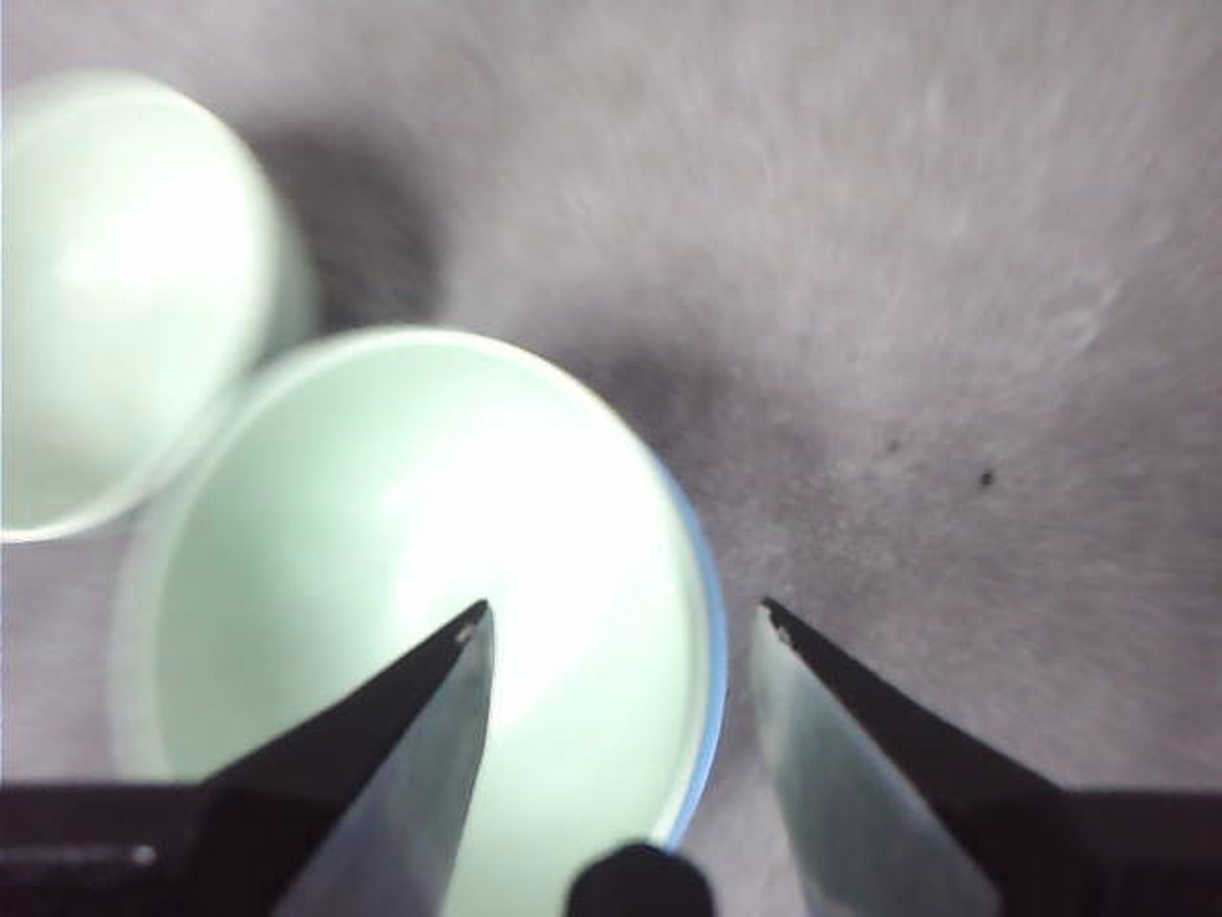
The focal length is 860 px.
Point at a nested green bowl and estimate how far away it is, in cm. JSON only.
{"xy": [403, 575], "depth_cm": 23.9}
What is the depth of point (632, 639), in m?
0.21
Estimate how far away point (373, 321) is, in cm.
28.1
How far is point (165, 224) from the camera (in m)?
0.28
